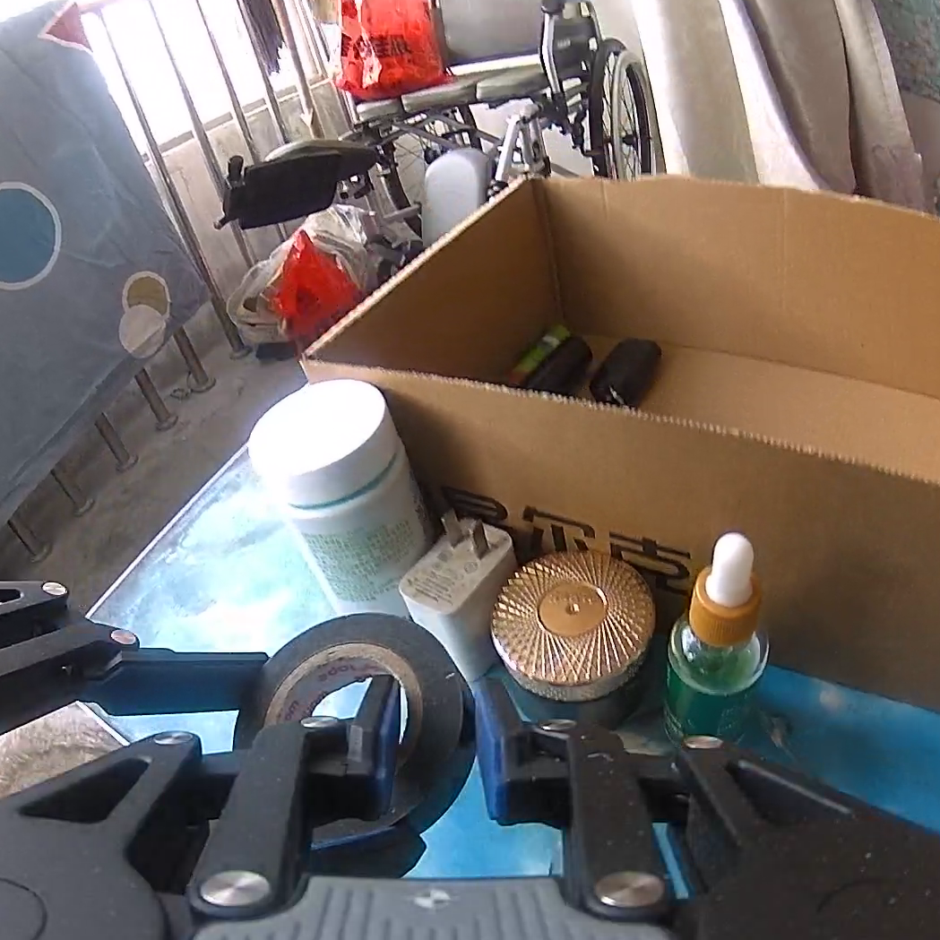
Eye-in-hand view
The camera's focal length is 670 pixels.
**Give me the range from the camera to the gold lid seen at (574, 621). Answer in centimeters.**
23.3 centimeters

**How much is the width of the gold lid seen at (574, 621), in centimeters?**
5.8 centimeters

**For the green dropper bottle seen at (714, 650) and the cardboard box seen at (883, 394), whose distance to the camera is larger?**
The cardboard box

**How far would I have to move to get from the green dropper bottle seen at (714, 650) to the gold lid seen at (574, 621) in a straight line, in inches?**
2.2 inches

